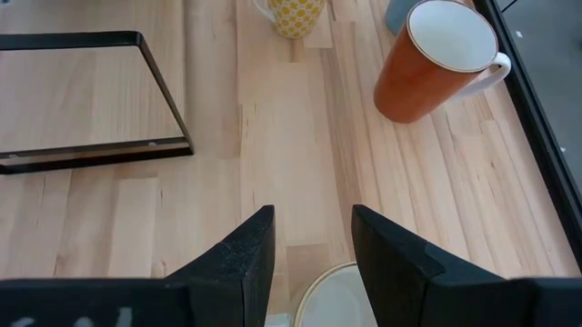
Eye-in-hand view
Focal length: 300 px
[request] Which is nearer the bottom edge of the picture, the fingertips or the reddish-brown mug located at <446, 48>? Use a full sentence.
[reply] The fingertips are closer to the bottom edge than the reddish-brown mug located at <446, 48>.
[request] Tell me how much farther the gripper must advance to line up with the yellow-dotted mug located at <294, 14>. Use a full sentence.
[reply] Projected onto the approach axis, the distance from the fingertips to the yellow-dotted mug located at <294, 14> comes to 31.0 cm.
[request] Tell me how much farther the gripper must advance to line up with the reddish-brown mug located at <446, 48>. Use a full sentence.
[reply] Projected onto the approach axis, the distance from the fingertips to the reddish-brown mug located at <446, 48> comes to 21.3 cm.
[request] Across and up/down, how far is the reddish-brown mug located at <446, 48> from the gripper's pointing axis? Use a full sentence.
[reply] The alignment correction needed for the reddish-brown mug located at <446, 48> in the gripper's own frame is 14.0 cm right and 6.1 cm up.
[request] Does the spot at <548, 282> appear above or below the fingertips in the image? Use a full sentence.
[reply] The spot at <548, 282> appears below the fingertips in the image.
